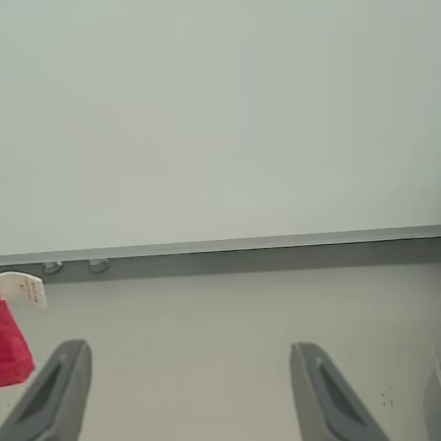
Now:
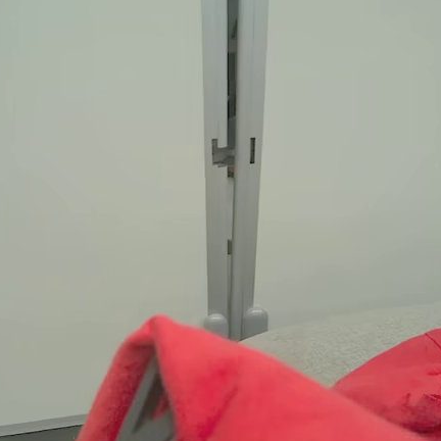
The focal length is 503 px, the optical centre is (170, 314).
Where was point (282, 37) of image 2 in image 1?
out of view
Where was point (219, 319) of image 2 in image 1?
out of view
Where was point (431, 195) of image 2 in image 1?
out of view
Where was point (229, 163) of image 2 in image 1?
out of view
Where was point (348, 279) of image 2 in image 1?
out of view
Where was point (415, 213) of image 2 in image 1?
out of view
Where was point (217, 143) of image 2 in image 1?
out of view
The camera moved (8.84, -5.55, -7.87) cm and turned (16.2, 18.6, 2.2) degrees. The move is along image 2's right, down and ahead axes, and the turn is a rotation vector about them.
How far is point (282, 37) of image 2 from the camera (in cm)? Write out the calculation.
Same point in image 1: out of view, so can't triangulate
Depth by eye ≈ 63.7 cm
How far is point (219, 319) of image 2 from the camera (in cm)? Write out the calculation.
Same point in image 1: out of view, so can't triangulate
Depth by eye ≈ 79.2 cm
